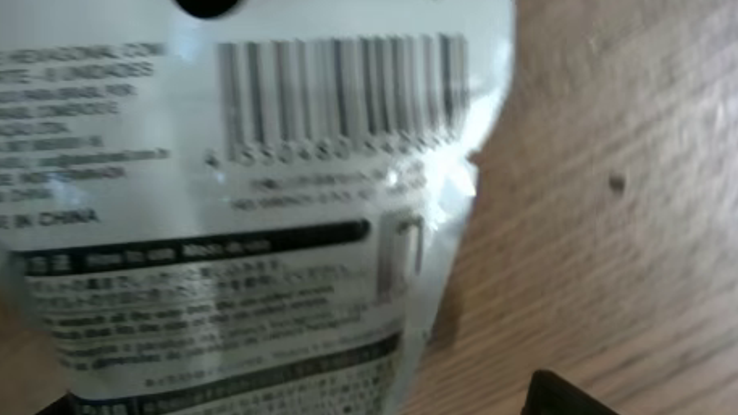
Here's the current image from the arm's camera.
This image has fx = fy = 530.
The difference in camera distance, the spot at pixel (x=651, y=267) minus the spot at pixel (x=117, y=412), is 4.4cm.
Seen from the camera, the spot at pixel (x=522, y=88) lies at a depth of 8.7cm.
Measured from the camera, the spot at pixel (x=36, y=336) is 10.3cm away.
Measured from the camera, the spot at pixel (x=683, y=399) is 12.5cm away.
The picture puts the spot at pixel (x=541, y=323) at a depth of 11.1cm.
